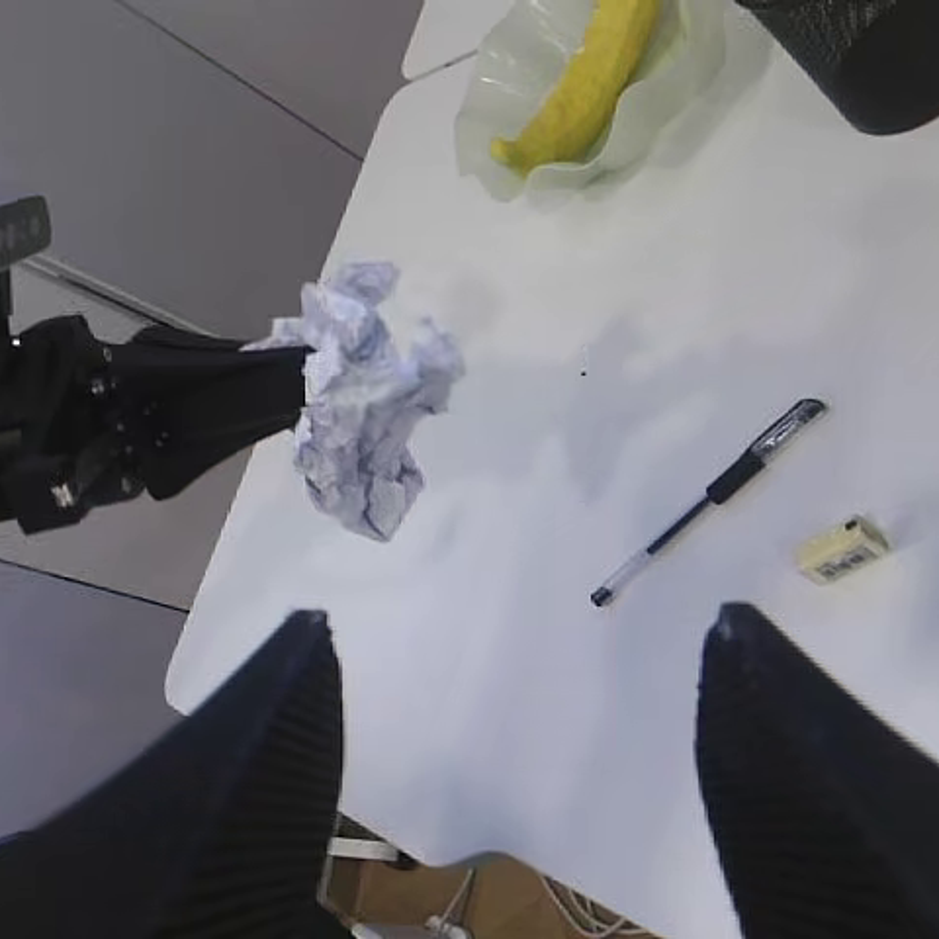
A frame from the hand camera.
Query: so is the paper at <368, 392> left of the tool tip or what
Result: yes
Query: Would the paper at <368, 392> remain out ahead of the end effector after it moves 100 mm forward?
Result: yes
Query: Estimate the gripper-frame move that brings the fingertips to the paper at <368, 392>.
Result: 50 mm left, 64 mm down and 240 mm forward
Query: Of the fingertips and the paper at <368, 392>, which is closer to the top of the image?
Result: the paper at <368, 392>
